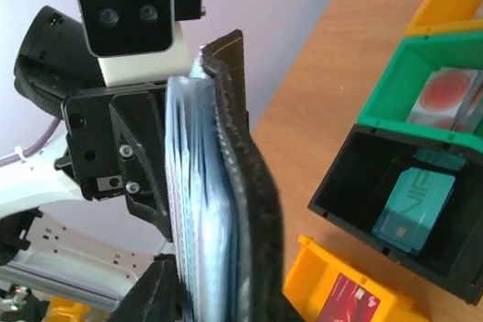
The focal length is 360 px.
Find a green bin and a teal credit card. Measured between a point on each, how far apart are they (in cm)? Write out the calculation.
Green bin: pixel (420, 56), depth ~ 43.2 cm
Teal credit card: pixel (420, 194), depth ~ 39.3 cm
Offset in the image plane ~ 16.3 cm
Depth offset = 43.2 - 39.3 = 3.9 cm
Total distance = sqrt(offset in the image plane**2 + depth offset**2) = sqrt(16.3**2 + 3.9**2) = 16.8 cm
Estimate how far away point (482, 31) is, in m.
0.353
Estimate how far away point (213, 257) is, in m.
0.060
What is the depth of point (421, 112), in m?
0.418
